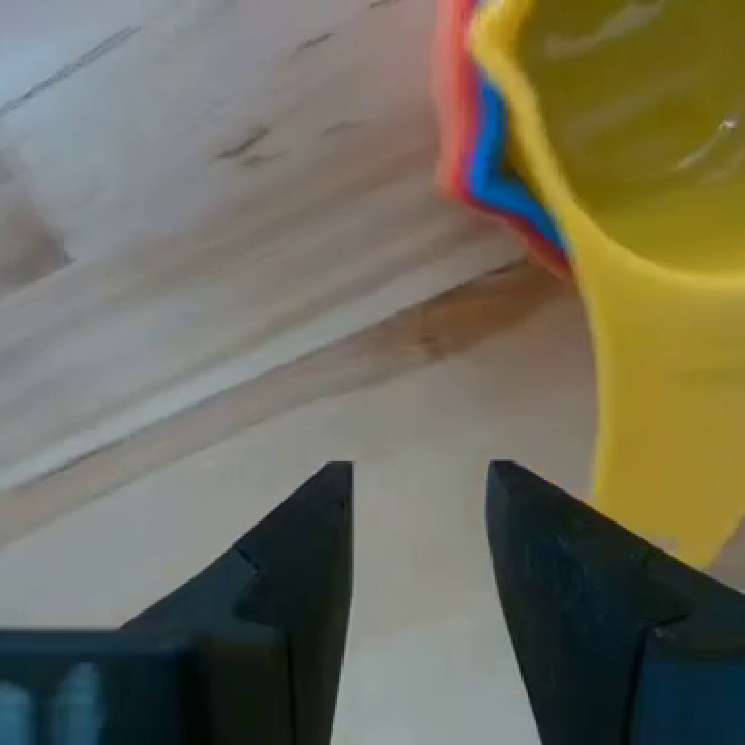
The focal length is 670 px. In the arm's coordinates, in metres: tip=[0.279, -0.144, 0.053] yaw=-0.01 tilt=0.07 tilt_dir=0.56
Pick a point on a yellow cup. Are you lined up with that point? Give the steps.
Yellow cup: pixel (694, 189)
Where the gripper would land: (391, 374)
Gap right in the picture: about 0.063 m
Gap up in the picture: about 0.046 m
Picture right, in the arm's axes = (cos(yaw), sin(yaw)) = (cos(-0.01), sin(-0.01)) = (1.000, -0.010)
Picture up, in the arm's axes = (-sin(yaw), cos(yaw)) = (0.010, 1.000)
Move = gap right * picture right + gap up * picture up = 0.063 * (1.000, -0.010) + 0.046 * (0.010, 1.000) = (0.063, 0.045) m
Target = tip + move = (0.279, -0.144) + (0.063, 0.045) = (0.342, -0.099) m
Length of the move = sqrt(0.063^2 + 0.045^2) = 0.077 m
Lined up (within 0.02 m)? 0.077 >= 0.02, so no
